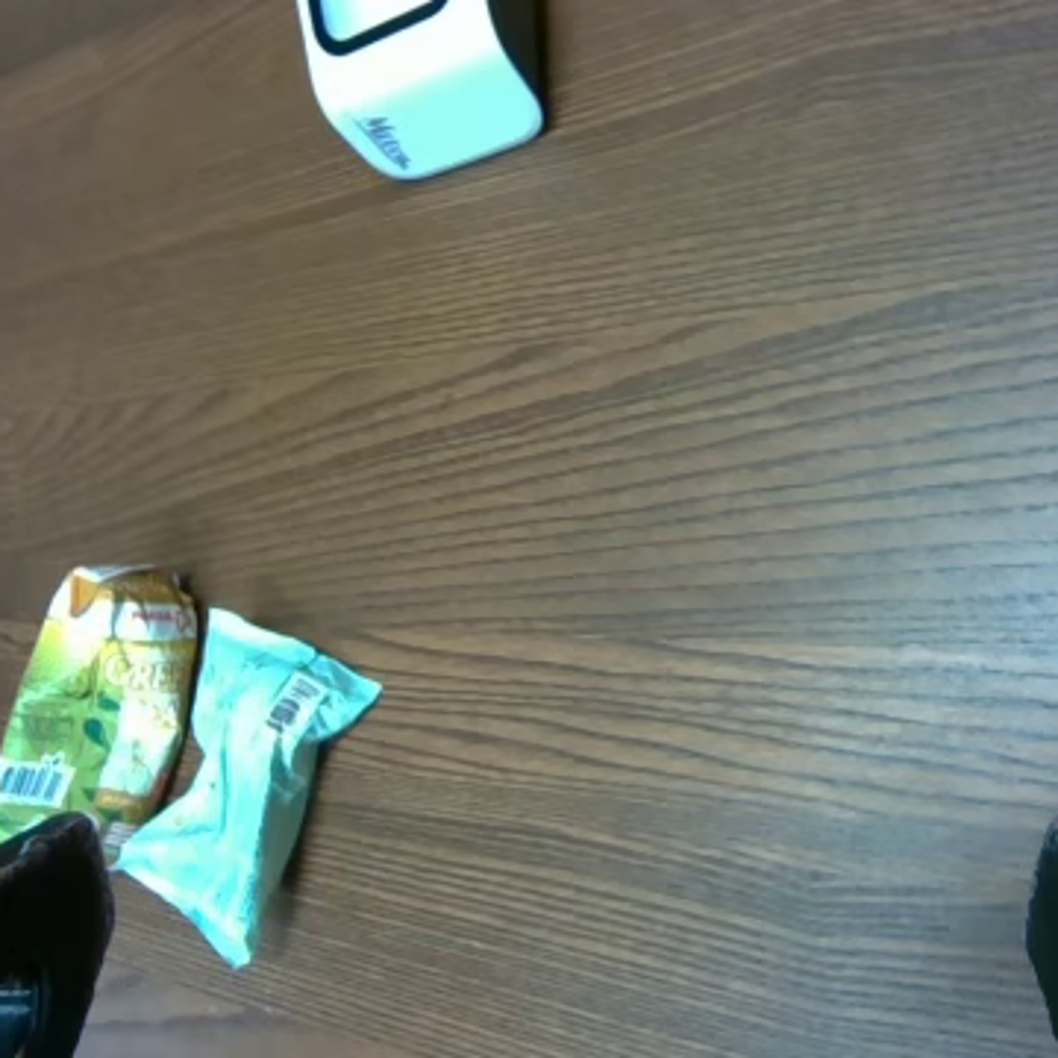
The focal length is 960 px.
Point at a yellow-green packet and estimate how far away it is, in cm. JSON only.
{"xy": [98, 709], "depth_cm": 41.9}
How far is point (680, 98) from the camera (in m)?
0.39
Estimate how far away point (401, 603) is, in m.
0.41
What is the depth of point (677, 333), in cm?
36.7
